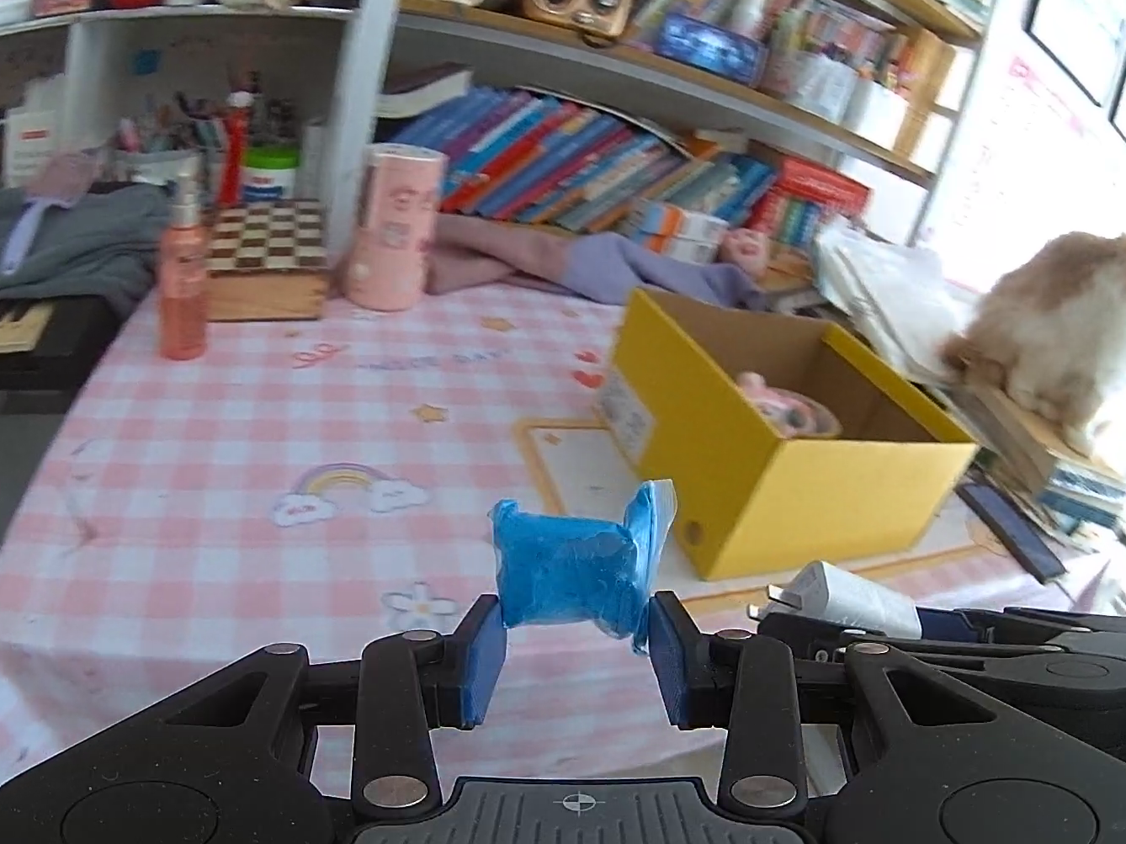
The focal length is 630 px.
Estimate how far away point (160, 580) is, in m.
0.281
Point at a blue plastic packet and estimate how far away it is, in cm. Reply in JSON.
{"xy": [576, 566], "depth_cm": 14.5}
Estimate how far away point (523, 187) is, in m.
0.824
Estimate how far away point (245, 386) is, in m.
0.443
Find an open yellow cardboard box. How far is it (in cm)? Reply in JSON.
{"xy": [833, 491], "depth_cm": 39.1}
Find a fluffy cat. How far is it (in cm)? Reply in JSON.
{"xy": [1086, 331], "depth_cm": 53.9}
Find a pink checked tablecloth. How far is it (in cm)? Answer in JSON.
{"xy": [244, 415], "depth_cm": 41.5}
